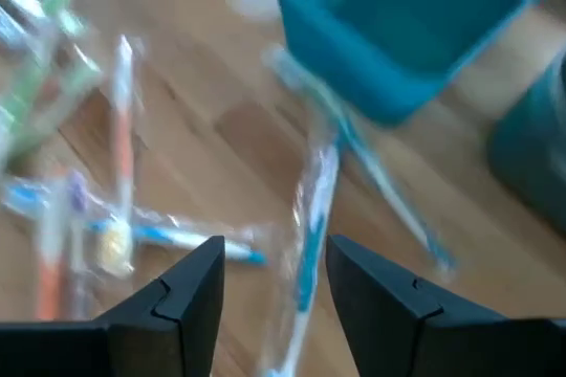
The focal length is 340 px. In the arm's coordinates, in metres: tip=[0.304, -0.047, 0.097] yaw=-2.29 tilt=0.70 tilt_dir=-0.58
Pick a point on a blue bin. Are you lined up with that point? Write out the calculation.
Blue bin: at (429, 32)
Where the gripper would land if lowered vertically: (286, 275)
Offset right in the picture ≈ 0.115 m
Offset up in the picture ≈ 0.177 m
Picture right, in the arm's axes = (cos(yaw), sin(yaw)) = (cos(-2.29), sin(-2.29)) = (-0.659, -0.752)
Picture up, in the arm's axes = (-sin(yaw), cos(yaw)) = (0.752, -0.659)
Move = offset right · picture right + offset up · picture up = 0.115 · (-0.659, -0.752) + 0.177 · (0.752, -0.659) = (0.057, -0.203) m
Goal = tip + move = (0.304, -0.047) + (0.057, -0.203) = (0.361, -0.250) m
Distance to move = √(0.057² + (-0.203)²) = 0.211 m
Lined up (within 0.02 m)? 0.211 ≥ 0.02, so no
